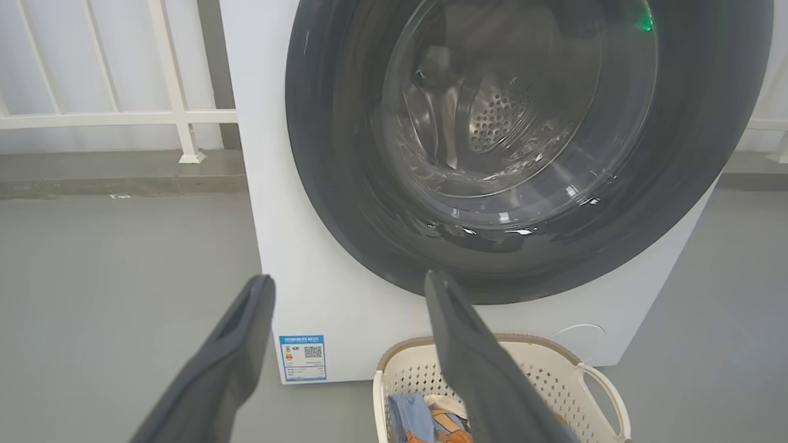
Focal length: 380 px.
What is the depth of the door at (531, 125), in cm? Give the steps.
True size ≈ 47.4 cm
Edges: (288, 125), (745, 125)
Size in pixels = 745 - 288 = 457 px
Distance from the camera = focal length · true size / size in pixels = 380 · 47.4 / 457 = 39.4 cm
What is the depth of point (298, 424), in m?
0.58
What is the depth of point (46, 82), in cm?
108.0
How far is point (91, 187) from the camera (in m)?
1.19
